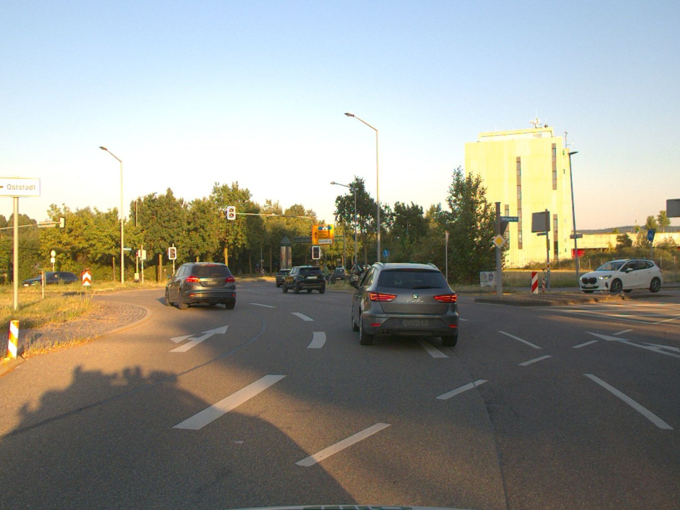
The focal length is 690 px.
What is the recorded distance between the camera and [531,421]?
646 cm

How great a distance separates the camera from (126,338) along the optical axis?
1295cm

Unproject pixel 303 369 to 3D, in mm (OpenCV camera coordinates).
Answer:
(-506, 1484, 9369)

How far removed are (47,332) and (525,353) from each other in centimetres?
874

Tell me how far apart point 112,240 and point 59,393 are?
71.0 meters

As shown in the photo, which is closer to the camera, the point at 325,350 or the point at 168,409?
the point at 168,409

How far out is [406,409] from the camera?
22.7ft

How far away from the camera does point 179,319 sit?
17.6 meters

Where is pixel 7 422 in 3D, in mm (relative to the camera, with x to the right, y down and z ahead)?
(-3057, 1467, 6234)

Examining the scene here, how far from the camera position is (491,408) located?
706 cm

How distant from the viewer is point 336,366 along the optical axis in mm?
9586

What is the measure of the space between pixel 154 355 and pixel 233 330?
4.08 metres

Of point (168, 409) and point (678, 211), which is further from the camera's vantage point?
point (678, 211)

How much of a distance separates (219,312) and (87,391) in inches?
494

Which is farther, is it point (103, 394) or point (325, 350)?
point (325, 350)

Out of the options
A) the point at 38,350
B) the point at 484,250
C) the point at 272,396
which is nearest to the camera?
the point at 272,396

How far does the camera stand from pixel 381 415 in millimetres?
6618

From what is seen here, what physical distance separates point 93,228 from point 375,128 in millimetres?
42801

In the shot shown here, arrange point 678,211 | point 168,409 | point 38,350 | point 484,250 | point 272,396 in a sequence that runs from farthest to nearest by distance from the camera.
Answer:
1. point 484,250
2. point 678,211
3. point 38,350
4. point 272,396
5. point 168,409

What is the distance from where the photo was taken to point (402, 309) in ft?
36.6

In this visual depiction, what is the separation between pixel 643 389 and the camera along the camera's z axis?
26.3 feet

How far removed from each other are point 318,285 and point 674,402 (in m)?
31.5

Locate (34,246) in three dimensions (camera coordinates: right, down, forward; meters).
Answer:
(-31.95, -0.85, 70.86)
